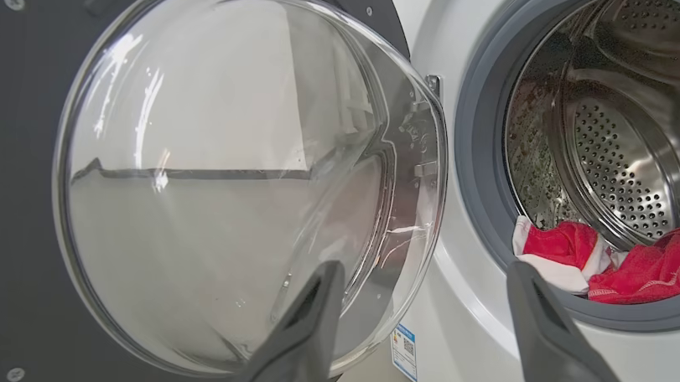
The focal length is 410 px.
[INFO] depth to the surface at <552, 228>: 49.9 cm
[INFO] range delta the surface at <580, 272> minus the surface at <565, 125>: -32.7 cm
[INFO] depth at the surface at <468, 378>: 54.8 cm
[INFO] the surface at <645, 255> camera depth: 38.9 cm
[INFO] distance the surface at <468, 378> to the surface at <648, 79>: 53.8 cm
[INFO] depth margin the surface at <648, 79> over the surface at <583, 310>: 20.8 cm
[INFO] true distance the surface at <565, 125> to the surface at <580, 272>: 42.2 cm
